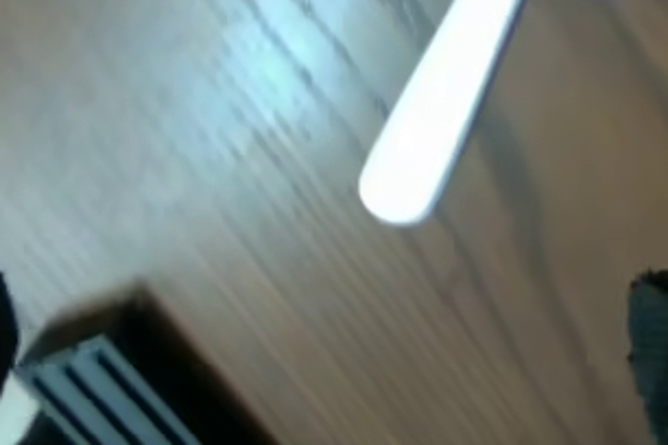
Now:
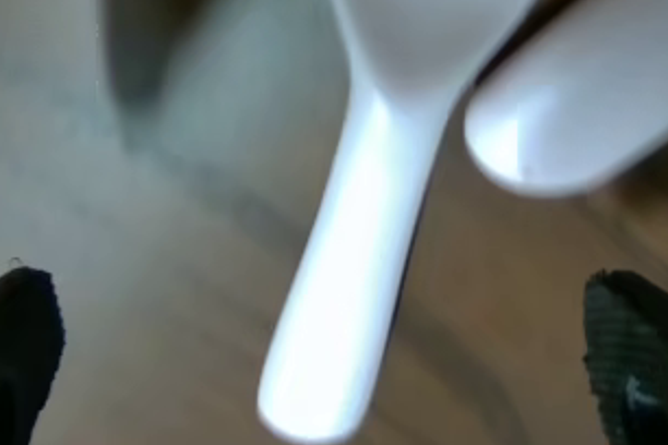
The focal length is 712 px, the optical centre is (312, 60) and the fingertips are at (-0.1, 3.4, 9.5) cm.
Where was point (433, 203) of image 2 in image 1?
[528, 1]
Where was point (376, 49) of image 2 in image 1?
out of view
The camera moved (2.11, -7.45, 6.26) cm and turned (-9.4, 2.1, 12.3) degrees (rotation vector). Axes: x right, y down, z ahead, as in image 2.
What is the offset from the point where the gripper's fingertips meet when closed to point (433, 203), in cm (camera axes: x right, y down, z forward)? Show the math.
In image 1: (528, 1)
Lens distortion: small
Without the rotation = (528, 1) rotated by (9.4, -2.1, -12.3) degrees = (476, -161)
Shift in y = -161 - 203 = -364 px
Pixels from centre = -161 - 60 = -221 px
Depth = (focal length * move down - pixels from centre * move ahead) / shift = (712 * (-7.45) - (-221) * 6.26) / (-364) = (-5304.4 - (-1383.46)) / (-364) = -3920.94 / (-364) = 10.8 cm
Right of the camera = (x - centre x) * depth / focal length = (433 - 312) * 10.8 / 712 = 1.8 cm
Down from the camera = (y - centre y) * depth / focal length = (203 - 60) * 10.8 / 712 = 2.2 cm
From the fingertips = (right, down, depth) - fingertips = (1.8, 2.2, 10.8) - (-0.1, 3.4, 9.5) = (1.9, -1.2, 1.3) cm
If I closed now, would that point be between the fingertips? no
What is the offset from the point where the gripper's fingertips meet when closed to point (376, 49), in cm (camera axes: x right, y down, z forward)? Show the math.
In image 1: out of view, so can't triangulate
Estimated depth: about 9.1 cm
Right of the camera = (x - centre x) * depth / focal length = (376 - 312) * 9.1 / 712 = 0.8 cm
Down from the camera = (y - centre y) * depth / focal length = (49 - 60) * 9.1 / 712 = -0.1 cm
From the fingertips = (right, down, depth) - fingertips = (0.8, -0.1, 9.1) - (-0.1, 3.4, 9.5) = (0.9, -3.5, -0.4) cm
If I closed now, would that point be between the fingertips? no
